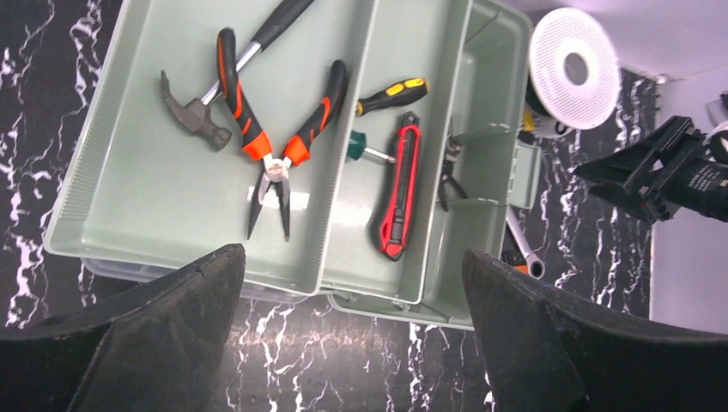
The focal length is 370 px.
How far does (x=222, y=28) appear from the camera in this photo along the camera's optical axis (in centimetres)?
28.5

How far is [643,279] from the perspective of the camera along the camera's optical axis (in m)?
0.727

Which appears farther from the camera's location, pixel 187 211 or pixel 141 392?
pixel 187 211

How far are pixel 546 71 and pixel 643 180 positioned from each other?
0.786 feet

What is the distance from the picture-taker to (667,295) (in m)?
0.746

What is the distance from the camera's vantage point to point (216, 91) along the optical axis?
0.277 meters

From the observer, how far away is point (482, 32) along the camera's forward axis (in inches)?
21.00

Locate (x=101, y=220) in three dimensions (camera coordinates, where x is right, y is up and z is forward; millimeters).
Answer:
(-178, -7, 256)

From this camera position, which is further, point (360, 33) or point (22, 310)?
point (22, 310)

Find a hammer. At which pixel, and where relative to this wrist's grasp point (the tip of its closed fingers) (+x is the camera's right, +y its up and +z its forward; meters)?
(193, 112), offset (-0.117, 0.089, 0.120)

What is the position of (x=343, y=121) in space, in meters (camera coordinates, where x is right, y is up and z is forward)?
(-0.011, 0.070, 0.296)

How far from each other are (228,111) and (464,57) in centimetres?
43.2

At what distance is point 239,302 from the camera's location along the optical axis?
1.531ft

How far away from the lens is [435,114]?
0.409 m

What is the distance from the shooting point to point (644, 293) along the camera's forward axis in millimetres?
727

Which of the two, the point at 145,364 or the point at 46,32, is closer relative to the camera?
the point at 145,364

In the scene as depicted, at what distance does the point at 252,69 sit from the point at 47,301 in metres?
0.347

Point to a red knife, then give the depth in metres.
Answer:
[402, 184], 0.395 metres

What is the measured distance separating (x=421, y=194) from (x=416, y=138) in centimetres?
6.0
